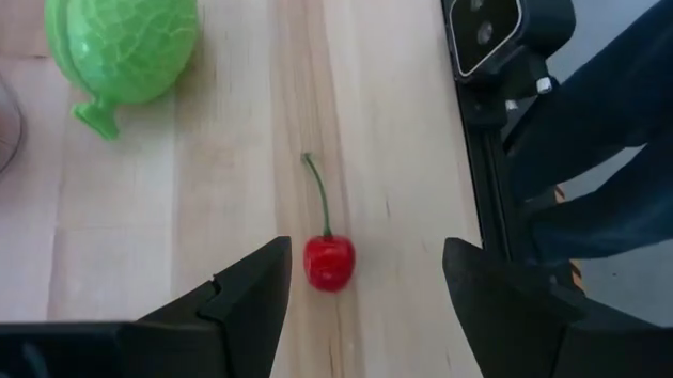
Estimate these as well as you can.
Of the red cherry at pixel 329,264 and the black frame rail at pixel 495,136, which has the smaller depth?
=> The red cherry at pixel 329,264 and the black frame rail at pixel 495,136 differ in depth, and the closer of them is the red cherry.
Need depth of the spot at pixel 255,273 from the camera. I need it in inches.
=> The camera sees the spot at pixel 255,273 at a depth of 3.0 inches.
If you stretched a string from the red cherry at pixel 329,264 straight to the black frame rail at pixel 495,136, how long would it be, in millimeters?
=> In the real scene, the red cherry at pixel 329,264 and the black frame rail at pixel 495,136 are separated by 108 millimeters, point to point.
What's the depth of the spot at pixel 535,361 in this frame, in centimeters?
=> The z-distance from the camera to the spot at pixel 535,361 is 6.5 centimeters.
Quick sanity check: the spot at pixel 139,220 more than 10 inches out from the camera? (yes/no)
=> No.
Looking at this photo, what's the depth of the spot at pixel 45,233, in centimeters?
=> The distance from the camera to the spot at pixel 45,233 is 14.1 centimeters.
